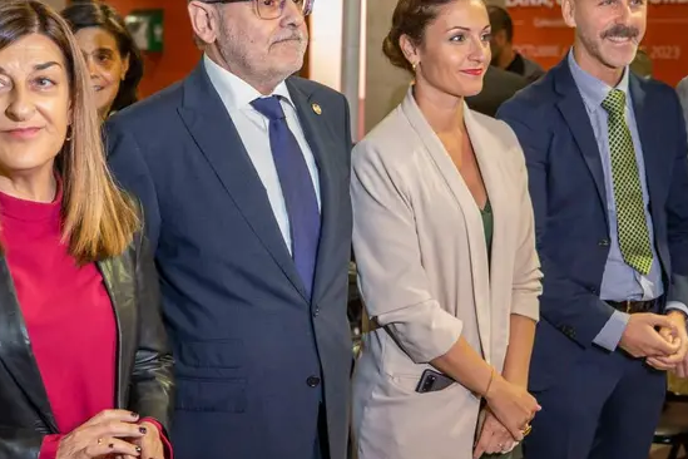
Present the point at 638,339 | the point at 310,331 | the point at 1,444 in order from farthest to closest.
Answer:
1. the point at 638,339
2. the point at 310,331
3. the point at 1,444

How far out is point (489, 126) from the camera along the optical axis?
276 centimetres

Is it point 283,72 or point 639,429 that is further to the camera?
point 639,429

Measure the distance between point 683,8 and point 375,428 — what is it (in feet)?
18.8

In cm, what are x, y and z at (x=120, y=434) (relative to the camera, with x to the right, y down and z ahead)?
(-35, 32, 180)

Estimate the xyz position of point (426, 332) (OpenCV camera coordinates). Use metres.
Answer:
(0.17, 0.22, 2.47)

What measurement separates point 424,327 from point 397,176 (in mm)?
331

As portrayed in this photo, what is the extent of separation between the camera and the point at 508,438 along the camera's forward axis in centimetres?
264

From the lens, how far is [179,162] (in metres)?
2.17

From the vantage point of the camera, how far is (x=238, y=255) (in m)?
2.15

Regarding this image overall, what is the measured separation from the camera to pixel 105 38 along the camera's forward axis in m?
2.97

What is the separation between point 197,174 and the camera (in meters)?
2.17

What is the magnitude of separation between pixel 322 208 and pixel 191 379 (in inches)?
17.1

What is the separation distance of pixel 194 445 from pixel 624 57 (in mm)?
1502

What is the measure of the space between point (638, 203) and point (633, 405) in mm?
516

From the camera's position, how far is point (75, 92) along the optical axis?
6.41 ft

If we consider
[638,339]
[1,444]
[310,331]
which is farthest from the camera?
[638,339]

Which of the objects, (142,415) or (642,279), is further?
(642,279)

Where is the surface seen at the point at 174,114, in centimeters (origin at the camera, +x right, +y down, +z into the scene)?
(-32, -22, 220)

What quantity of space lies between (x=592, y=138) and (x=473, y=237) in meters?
0.55

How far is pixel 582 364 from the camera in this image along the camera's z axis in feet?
9.56

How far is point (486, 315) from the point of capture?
259cm

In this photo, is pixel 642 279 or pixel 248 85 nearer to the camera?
pixel 248 85
